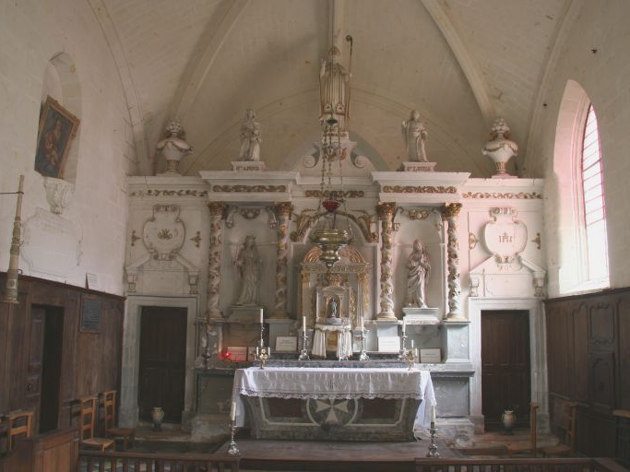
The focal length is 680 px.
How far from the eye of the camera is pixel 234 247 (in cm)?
1308

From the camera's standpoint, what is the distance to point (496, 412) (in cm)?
1273

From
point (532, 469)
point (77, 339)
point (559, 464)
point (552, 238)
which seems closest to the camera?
point (559, 464)

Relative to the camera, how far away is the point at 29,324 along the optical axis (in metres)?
9.23

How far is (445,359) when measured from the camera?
1237 cm

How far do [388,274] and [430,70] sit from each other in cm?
462

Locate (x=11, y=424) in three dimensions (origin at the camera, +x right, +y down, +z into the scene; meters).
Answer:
(-3.62, 2.25, 8.12)

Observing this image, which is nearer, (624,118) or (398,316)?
(624,118)

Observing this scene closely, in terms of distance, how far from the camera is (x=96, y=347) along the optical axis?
11.5 m

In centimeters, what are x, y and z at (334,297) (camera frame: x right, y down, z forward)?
(35, 112, 1245)

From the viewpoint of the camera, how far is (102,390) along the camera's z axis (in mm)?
11758

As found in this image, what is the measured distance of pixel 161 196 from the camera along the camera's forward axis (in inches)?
521

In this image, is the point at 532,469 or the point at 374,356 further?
the point at 374,356

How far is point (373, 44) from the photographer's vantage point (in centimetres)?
1430

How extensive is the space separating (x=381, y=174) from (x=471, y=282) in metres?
2.67

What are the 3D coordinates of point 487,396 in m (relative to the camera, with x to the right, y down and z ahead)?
(3.23, 3.02, 12.76)

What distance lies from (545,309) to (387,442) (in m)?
4.56

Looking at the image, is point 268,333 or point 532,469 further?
point 268,333

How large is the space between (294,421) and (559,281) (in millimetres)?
5504

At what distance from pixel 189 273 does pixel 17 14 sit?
225 inches

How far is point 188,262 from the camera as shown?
13.0m

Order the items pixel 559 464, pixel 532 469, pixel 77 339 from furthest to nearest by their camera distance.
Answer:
pixel 77 339
pixel 532 469
pixel 559 464

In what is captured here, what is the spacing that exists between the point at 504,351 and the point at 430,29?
21.1 ft
